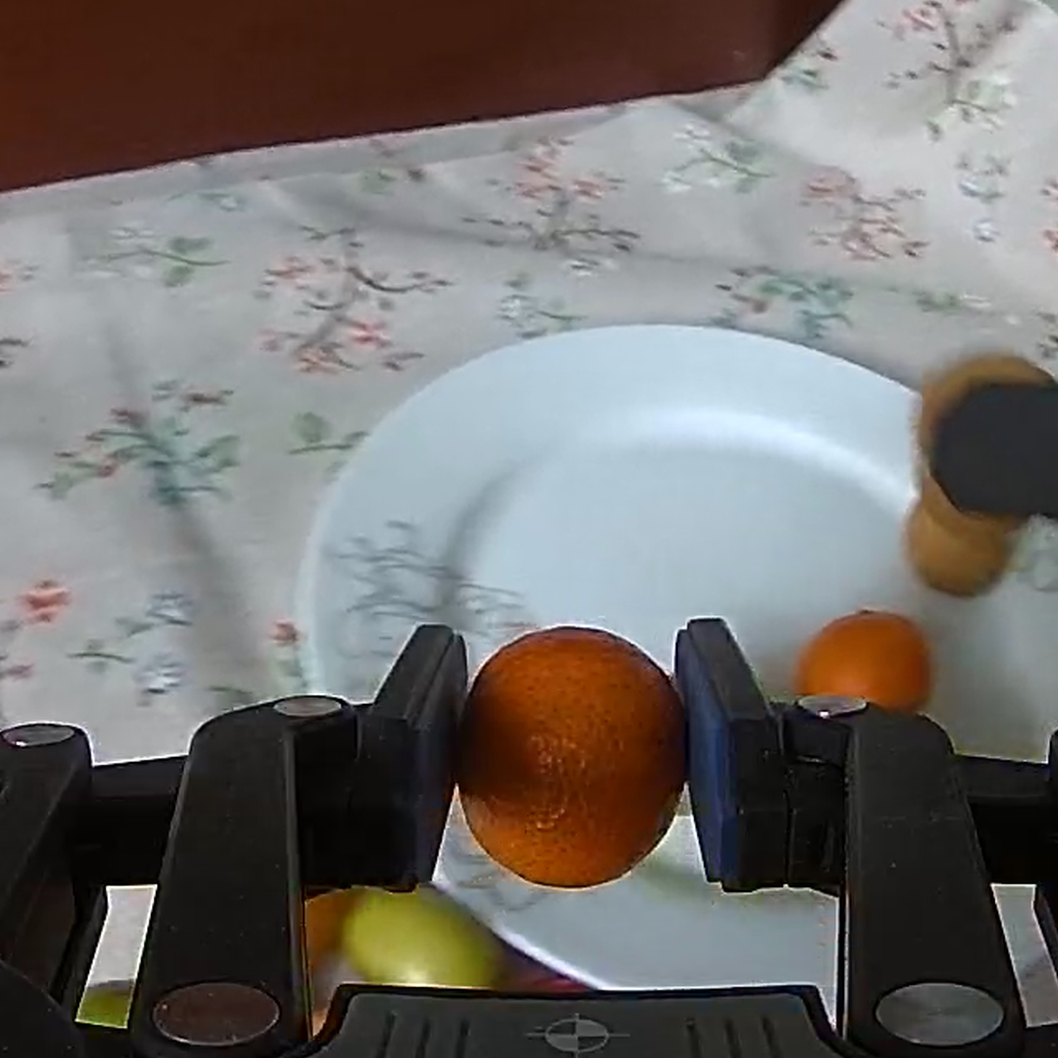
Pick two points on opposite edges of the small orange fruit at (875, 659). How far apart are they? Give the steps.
Actual size: about 2.9 cm
Edge pixels: (803, 650), (935, 668)
Size in pixels = sqrt((935 - 803)^2 + (668 - 650)^2) = 133 px
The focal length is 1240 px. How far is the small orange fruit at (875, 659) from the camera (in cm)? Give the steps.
Distance from the camera = focal length * actual size / size in pixels = 1240 * 2.9 / 133 = 27.0 cm
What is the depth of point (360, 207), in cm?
38.6
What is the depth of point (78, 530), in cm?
27.5
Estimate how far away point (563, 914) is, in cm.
21.3
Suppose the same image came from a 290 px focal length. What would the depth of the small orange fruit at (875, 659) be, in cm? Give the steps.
Distance from the camera = focal length * actual size / size in pixels = 290 * 2.9 / 133 = 6.3 cm
